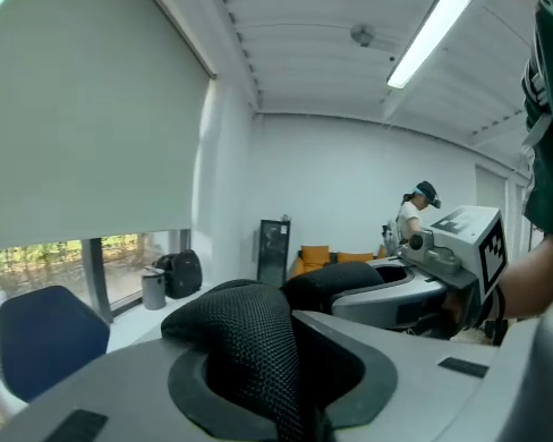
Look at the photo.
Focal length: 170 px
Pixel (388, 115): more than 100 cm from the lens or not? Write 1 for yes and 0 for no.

1

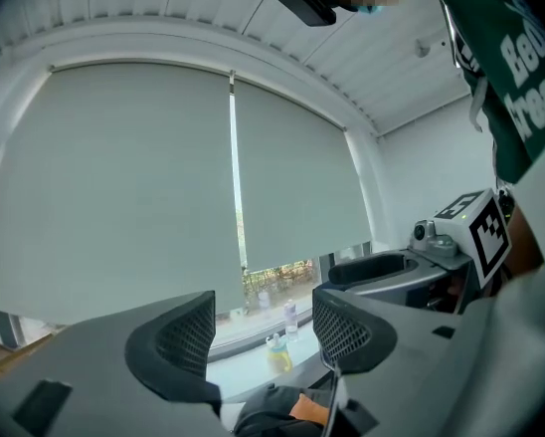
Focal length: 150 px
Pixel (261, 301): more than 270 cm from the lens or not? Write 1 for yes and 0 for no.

0

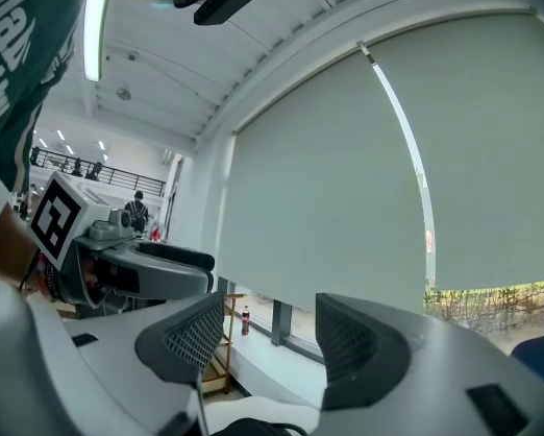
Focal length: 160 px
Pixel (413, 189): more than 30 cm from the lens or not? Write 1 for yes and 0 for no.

1

